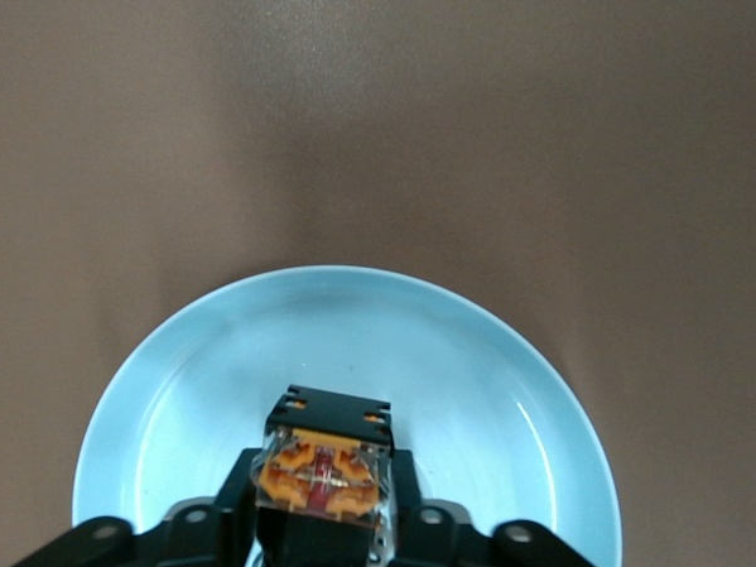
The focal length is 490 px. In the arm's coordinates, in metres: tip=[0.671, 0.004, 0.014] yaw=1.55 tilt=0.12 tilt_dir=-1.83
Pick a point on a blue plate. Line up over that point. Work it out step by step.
Blue plate: pixel (499, 435)
Going straight down, the gripper lands at: (325, 493)
Error right in the picture: about 0.059 m
Error up in the picture: about 0.016 m
Picture right, in the arm's axes = (cos(yaw), sin(yaw)) = (cos(1.55), sin(1.55)) = (0.021, 1.000)
Picture up, in the arm's axes = (-sin(yaw), cos(yaw)) = (-1.000, 0.021)
Move = error right * picture right + error up * picture up = 0.059 * (0.021, 1.000) + 0.016 * (-1.000, 0.021) = (-0.015, 0.059) m
Target = tip + move = (0.671, 0.004) + (-0.015, 0.059) = (0.656, 0.063) m
Distance to move = sqrt((-0.015)^2 + 0.059^2) = 0.061 m
Lined up before the move (within 0.02 m)? 0.061 >= 0.02, so no
